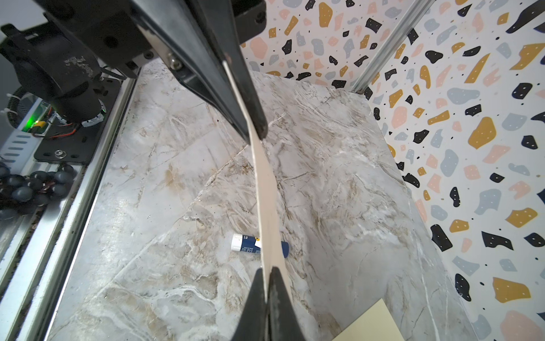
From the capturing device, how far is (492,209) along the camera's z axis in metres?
0.40

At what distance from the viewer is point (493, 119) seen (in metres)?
0.40

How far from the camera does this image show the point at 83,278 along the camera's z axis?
25.7cm

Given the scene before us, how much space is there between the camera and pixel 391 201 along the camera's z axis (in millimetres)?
494

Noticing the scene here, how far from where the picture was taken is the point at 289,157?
464 mm

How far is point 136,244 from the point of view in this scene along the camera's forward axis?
0.29 metres

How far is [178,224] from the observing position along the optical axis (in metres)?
0.32

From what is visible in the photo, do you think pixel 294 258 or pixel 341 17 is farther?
pixel 341 17

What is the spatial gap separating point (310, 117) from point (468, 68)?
1.220ft

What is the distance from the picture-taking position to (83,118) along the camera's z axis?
1.108 ft

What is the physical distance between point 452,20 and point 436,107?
7.95 inches

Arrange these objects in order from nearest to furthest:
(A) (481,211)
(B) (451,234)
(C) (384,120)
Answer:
1. (A) (481,211)
2. (B) (451,234)
3. (C) (384,120)

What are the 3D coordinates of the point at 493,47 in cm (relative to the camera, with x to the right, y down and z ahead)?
(48.2, -24.2, 40.8)

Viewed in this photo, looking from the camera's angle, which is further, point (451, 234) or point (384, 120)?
point (384, 120)

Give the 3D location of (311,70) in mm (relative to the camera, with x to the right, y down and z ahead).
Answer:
(155, -331, 689)

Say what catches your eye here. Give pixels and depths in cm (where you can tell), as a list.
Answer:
- letter [265, 191]
- envelope [374, 324]: 33.6 cm

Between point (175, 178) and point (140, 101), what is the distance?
7.77 inches

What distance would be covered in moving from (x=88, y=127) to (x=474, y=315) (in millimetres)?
858
